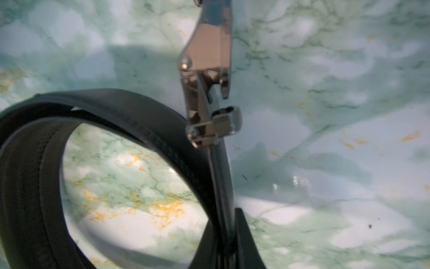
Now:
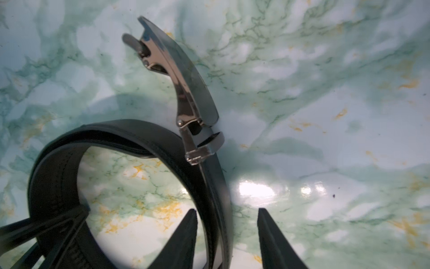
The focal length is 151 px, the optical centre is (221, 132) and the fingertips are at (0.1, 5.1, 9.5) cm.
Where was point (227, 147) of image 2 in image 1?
[254, 152]
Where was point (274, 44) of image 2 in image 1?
[348, 28]
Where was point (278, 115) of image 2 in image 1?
[328, 124]
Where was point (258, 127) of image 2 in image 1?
[299, 134]
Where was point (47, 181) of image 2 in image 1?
[16, 156]
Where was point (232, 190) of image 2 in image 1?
[250, 200]
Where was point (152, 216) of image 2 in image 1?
[148, 211]
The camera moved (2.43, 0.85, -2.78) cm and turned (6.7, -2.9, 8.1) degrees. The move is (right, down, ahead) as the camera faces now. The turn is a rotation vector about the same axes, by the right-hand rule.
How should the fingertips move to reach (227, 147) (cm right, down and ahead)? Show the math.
Same point in image 1: (254, 152)
Lens distortion: small
Without the rotation = (254, 152) rotated by (-6.7, 2.9, -8.1) degrees = (267, 165)
Shift in x = 267 - 227 = 40 px
Pixels from centre = 267 - 221 = 46 px
Depth = (focal length * move right - pixels from centre * move ahead) / shift = (151 * 2.43 - 46 * (-2.78)) / 40 = (366.93 - (-127.88)) / 40 = 494.81 / 40 = 12.4 cm
Right of the camera = (x - centre x) * depth / focal length = (227 - 221) * 12.4 / 151 = 0.5 cm
Down from the camera = (y - centre y) * depth / focal length = (147 - 132) * 12.4 / 151 = 1.2 cm
From the fingertips = (right, down, depth) - fingertips = (0.5, 1.2, 12.4) - (0.1, 5.1, 9.5) = (0.4, -3.9, 2.9) cm
Is that point where the fingertips would close? no
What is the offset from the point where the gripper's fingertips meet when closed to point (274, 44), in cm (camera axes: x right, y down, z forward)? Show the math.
Same point in image 1: (348, 28)
Lens distortion: small
Without the rotation = (348, 28) rotated by (-6.7, 2.9, -8.1) degrees = (337, 32)
Shift in x = 337 - 274 = 63 px
Pixels from centre = 337 - 221 = 116 px
Depth = (focal length * move right - pixels from centre * move ahead) / shift = (151 * 2.43 - 116 * (-2.78)) / 63 = (366.93 - (-322.48)) / 63 = 689.41 / 63 = 10.9 cm
Right of the camera: about 3.8 cm
Down from the camera: about -5.9 cm
From the fingertips = (right, down, depth) - fingertips = (3.8, -5.9, 10.9) - (0.1, 5.1, 9.5) = (3.7, -11.0, 1.4) cm
Is that point where the fingertips would close? no
